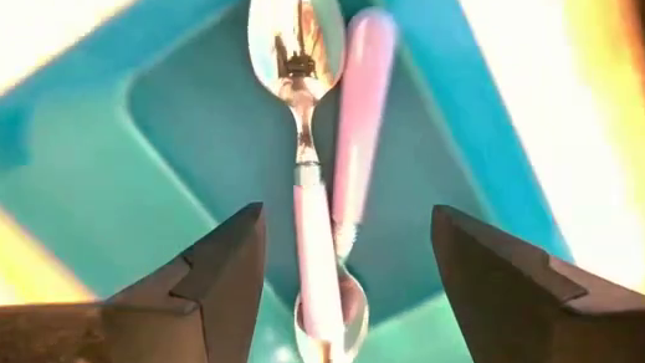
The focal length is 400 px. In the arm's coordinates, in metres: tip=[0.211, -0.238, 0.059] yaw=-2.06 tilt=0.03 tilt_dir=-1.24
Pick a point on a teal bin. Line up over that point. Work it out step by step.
Teal bin: pixel (40, 175)
Going straight down, the gripper lands at: (344, 146)
Error right in the picture: about -0.133 m
Error up in the picture: about -0.016 m
Picture right, in the arm's axes = (cos(yaw), sin(yaw)) = (cos(-2.06), sin(-2.06)) = (-0.470, -0.883)
Picture up, in the arm's axes = (-sin(yaw), cos(yaw)) = (0.883, -0.470)
Move = error right * picture right + error up * picture up = -0.133 * (-0.470, -0.883) + (-0.016) * (0.883, -0.470) = (0.048, 0.125) m
Goal = tip + move = (0.211, -0.238) + (0.048, 0.125) = (0.259, -0.113) m
Length of the move = sqrt(0.048^2 + 0.125^2) = 0.134 m
Lined up before the move (within 0.02 m)? 0.134 >= 0.02, so no
